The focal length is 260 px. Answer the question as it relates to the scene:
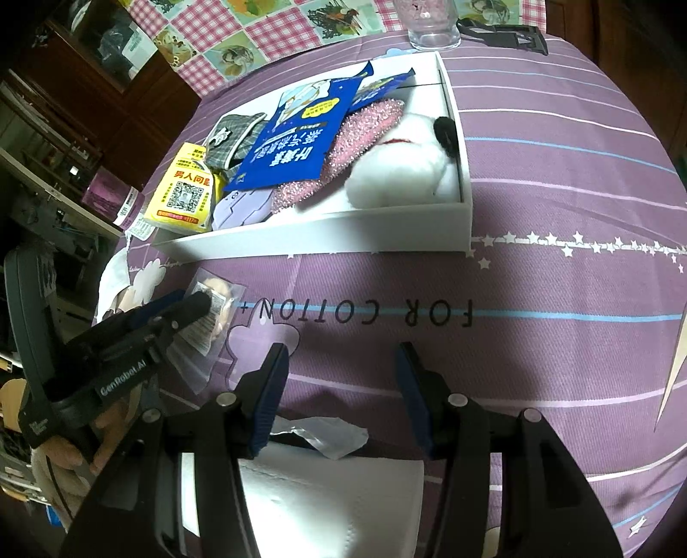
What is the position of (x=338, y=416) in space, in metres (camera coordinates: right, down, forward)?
(-0.001, 0.070, 0.126)

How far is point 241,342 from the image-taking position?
169mm

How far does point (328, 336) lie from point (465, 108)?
0.211 m

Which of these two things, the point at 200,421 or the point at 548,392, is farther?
the point at 548,392

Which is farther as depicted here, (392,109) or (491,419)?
(392,109)

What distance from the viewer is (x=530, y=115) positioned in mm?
142

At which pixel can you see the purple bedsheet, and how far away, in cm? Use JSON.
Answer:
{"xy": [536, 172], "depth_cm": 12.7}

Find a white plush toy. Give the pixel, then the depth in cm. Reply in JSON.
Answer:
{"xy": [403, 172], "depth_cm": 12.0}

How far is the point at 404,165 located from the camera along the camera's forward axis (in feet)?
0.393

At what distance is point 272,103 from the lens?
24.1 centimetres

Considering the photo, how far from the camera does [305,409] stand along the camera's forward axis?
134 millimetres

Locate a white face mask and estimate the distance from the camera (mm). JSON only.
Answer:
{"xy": [326, 494], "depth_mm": 72}

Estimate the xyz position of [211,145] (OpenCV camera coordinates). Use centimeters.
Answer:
(-12.6, -13.5, 21.0)

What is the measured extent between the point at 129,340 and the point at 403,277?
16.3 cm

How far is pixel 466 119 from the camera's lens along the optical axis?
0.539ft

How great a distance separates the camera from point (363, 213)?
118mm

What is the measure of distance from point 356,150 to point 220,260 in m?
0.145

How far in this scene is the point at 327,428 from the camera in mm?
112

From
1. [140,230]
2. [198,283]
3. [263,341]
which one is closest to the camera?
[263,341]

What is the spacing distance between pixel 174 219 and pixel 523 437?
10.69 inches

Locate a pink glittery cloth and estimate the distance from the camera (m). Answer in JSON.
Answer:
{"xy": [356, 142], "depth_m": 0.131}
